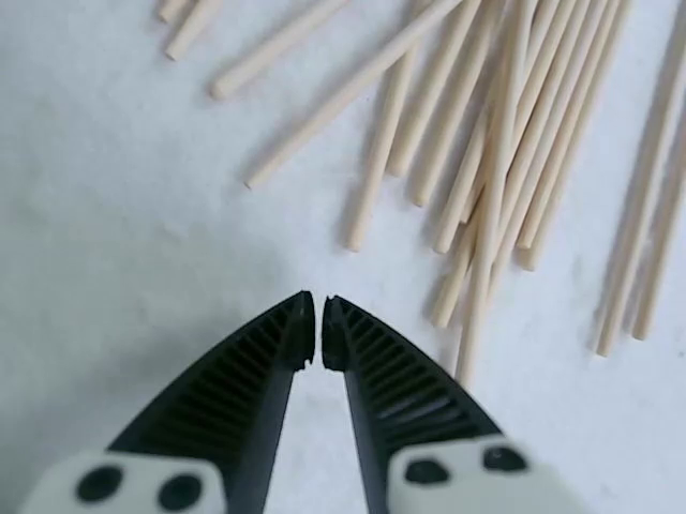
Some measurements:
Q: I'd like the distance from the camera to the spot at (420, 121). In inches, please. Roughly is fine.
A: 6 inches
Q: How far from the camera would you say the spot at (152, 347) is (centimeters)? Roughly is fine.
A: 14 centimeters
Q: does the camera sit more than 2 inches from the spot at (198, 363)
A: Yes
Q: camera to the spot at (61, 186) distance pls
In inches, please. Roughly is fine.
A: 5 inches
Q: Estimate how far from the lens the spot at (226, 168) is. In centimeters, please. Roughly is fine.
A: 15 centimeters
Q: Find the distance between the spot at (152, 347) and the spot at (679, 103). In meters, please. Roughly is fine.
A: 0.22 meters
